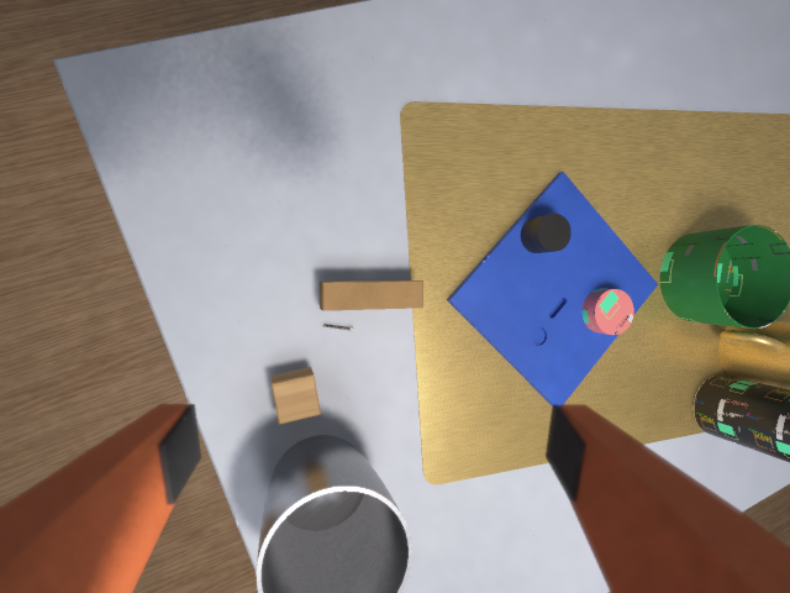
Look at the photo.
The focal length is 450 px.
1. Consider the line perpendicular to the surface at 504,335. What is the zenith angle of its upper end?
0 degrees.
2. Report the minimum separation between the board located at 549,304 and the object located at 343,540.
5.9 inches.
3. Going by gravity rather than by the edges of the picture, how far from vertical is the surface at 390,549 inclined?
1 degree.
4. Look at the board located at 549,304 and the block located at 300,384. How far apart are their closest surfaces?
5.3 inches.
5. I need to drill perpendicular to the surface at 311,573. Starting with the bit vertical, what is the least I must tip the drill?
87 degrees.
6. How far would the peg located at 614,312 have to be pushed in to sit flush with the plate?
0.7 inches.
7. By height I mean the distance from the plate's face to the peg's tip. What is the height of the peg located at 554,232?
1.1 inches.
